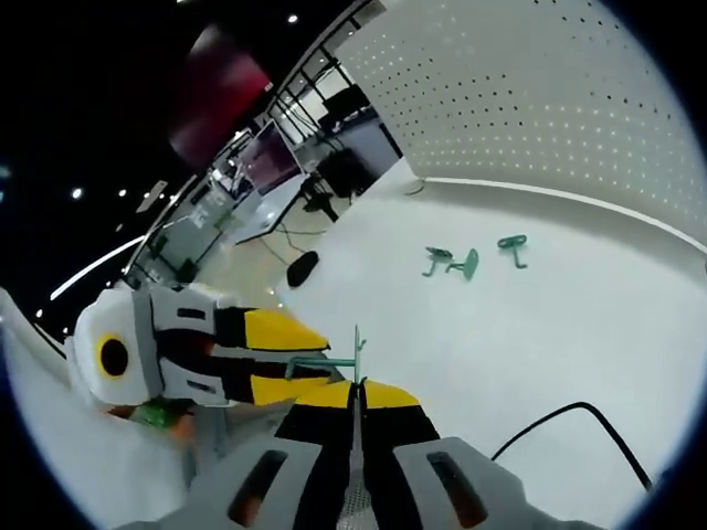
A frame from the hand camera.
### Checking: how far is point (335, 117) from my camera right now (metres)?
~2.38 m

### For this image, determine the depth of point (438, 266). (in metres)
~0.33 m

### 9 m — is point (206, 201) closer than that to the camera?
yes

